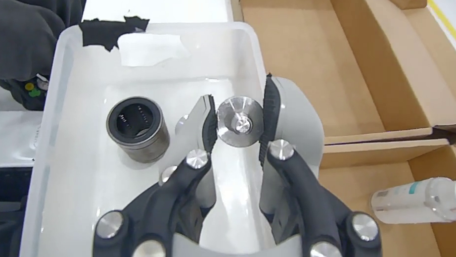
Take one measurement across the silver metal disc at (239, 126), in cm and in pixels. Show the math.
Real span ≈ 2.7 cm
Edges: (239, 96), (239, 147)
Apparent span = 147 - 96 = 51 px
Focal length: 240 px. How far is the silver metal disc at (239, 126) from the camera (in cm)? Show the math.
Distance from the camera = focal length × real span / apparent span = 240 × 2.7 / 51 = 12.7 cm
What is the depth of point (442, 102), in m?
0.350
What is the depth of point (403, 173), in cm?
31.9
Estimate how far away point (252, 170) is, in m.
0.287
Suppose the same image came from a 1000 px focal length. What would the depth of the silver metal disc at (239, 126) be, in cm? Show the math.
Distance from the camera = focal length × real span / apparent span = 1000 × 2.7 / 51 = 52.9 cm
